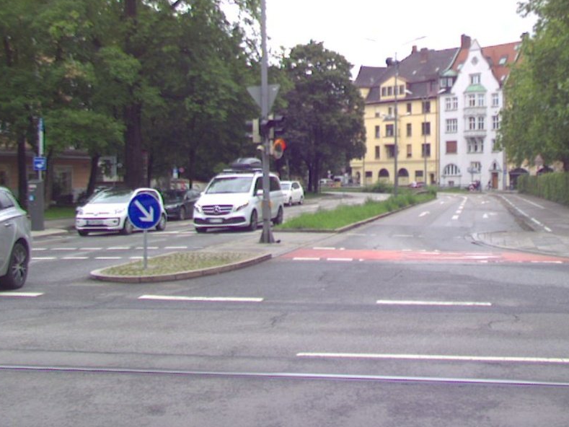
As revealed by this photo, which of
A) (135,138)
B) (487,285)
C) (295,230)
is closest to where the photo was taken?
(487,285)

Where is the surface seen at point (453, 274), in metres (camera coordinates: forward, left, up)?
(11.56, -2.78, -0.98)

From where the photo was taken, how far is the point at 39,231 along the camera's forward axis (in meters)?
11.6

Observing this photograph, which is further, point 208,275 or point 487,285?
point 208,275

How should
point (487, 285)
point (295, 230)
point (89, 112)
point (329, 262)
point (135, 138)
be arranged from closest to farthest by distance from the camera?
1. point (487, 285)
2. point (329, 262)
3. point (295, 230)
4. point (89, 112)
5. point (135, 138)

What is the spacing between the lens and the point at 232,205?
76.7 ft

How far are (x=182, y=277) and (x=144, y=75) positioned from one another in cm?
3404

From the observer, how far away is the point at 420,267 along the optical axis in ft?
41.4

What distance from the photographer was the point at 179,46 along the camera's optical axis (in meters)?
39.8

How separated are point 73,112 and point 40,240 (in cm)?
2431

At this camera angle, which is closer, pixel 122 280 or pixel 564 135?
pixel 122 280

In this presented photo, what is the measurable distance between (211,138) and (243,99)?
11.4m

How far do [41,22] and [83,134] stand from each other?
5302mm

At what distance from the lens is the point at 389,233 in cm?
2073

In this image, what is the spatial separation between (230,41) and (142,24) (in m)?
5.10

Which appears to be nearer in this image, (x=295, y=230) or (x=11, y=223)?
(x=11, y=223)

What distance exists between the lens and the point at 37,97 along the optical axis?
35957mm

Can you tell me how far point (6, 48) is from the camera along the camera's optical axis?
1500 inches

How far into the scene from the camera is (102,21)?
36734mm

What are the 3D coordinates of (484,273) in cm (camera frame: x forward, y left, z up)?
(1156, -330, -97)

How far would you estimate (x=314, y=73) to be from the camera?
7603 cm

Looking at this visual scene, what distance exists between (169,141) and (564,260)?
38579 millimetres

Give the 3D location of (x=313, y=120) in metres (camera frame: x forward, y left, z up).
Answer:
(75.57, -3.12, 9.55)
